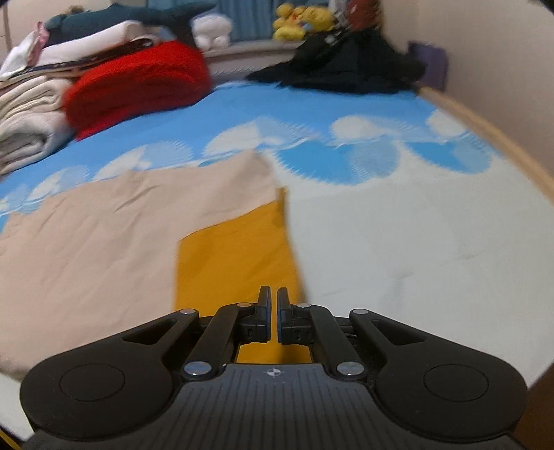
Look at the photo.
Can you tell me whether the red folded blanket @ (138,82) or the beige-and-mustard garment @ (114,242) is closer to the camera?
The beige-and-mustard garment
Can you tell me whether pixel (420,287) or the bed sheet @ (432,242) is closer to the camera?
Pixel (420,287)
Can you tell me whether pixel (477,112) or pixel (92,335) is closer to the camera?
Pixel (92,335)
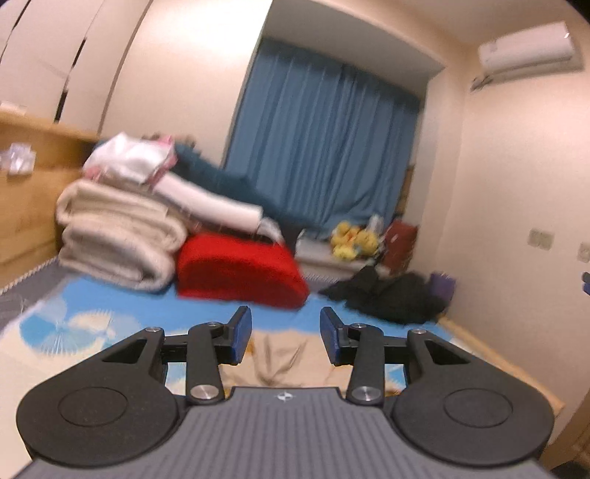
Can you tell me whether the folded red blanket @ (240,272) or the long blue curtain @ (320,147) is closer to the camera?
The folded red blanket
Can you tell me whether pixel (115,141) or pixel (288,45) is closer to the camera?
Pixel (115,141)
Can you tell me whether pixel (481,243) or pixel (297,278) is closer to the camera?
Pixel (297,278)
